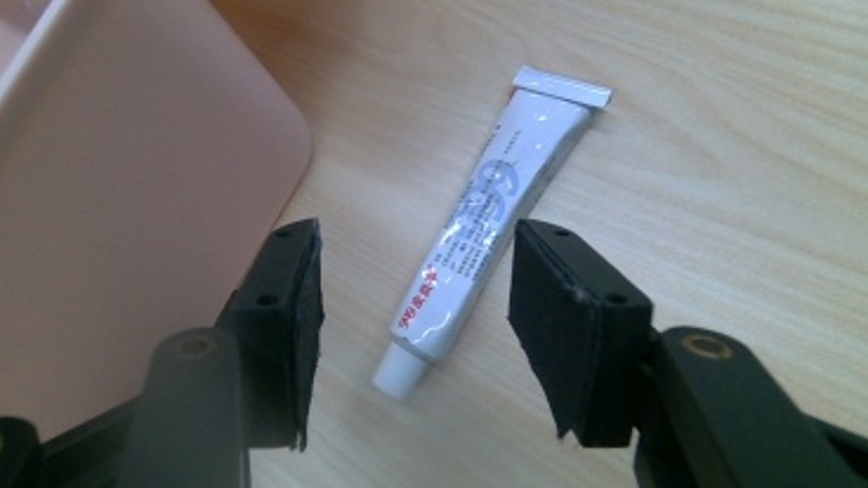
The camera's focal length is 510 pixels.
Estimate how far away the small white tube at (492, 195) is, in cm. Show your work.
True size ≈ 12.8 cm
Opposite edges: (373, 382), (568, 79)
Apparent size = √((568 - 373)² + (382 - 79)²) = 360 px
Depth = focal length · true size / apparent size = 510 · 12.8 / 360 = 18.1 cm
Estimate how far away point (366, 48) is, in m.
0.21
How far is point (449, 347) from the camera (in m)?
0.18
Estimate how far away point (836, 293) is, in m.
0.16
